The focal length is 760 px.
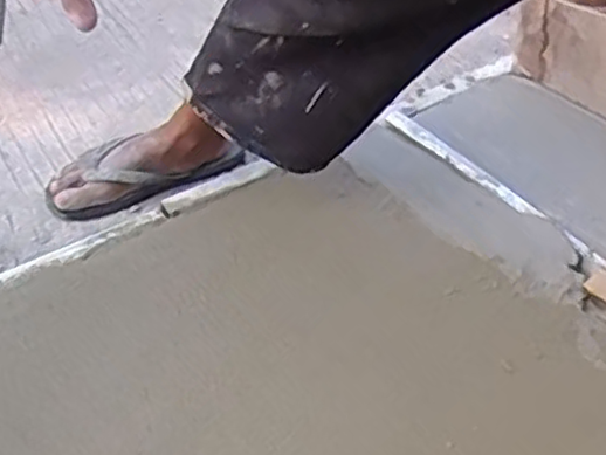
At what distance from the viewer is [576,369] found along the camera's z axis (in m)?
0.735

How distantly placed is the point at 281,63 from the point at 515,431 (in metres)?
0.412

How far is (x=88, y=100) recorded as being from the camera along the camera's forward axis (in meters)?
1.076

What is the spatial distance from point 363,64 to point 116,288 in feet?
1.203

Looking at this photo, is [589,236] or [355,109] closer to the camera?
[355,109]

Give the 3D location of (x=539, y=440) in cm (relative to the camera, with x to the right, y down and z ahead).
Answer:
(20.6, 18.5, 67.8)

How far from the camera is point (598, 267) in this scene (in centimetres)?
85.4

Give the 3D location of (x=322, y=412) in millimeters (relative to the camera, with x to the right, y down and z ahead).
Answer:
(17, 168, 699)

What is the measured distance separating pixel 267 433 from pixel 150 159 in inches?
15.69

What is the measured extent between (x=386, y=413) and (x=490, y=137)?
0.479 metres

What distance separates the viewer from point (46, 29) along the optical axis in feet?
3.881

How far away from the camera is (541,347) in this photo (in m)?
0.753

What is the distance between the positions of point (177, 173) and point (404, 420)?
42.6 centimetres

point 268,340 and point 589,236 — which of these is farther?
point 589,236

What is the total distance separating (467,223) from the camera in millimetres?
888

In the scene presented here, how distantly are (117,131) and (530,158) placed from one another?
56.1 cm

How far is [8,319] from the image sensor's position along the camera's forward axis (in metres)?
0.803

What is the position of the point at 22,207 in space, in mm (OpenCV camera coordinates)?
(-352, -25, 934)

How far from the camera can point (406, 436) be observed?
685mm

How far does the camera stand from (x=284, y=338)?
76.7 centimetres
